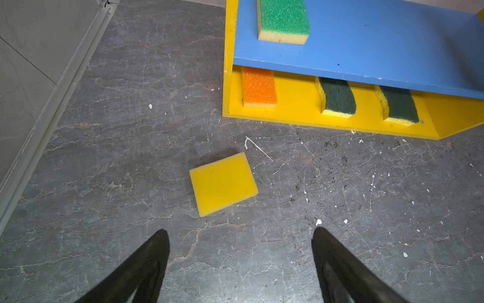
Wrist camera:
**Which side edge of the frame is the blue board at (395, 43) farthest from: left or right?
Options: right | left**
left

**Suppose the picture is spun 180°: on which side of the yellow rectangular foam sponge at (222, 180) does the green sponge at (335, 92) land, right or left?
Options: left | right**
left

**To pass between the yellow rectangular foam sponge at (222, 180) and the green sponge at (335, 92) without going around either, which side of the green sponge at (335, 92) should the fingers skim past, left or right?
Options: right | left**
left

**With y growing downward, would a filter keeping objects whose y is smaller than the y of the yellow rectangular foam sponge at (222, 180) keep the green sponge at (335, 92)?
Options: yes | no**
yes

